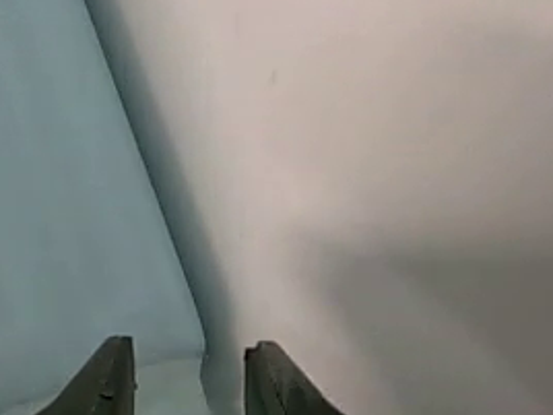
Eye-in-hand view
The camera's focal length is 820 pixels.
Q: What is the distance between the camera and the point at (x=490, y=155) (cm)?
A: 13.9 cm
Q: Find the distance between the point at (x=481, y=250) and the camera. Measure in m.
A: 0.143 m
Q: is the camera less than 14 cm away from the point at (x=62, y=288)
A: no
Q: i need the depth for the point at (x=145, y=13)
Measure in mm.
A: 216 mm
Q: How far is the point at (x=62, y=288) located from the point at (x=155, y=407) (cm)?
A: 3.5 cm
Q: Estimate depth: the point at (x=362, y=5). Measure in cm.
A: 15.6 cm
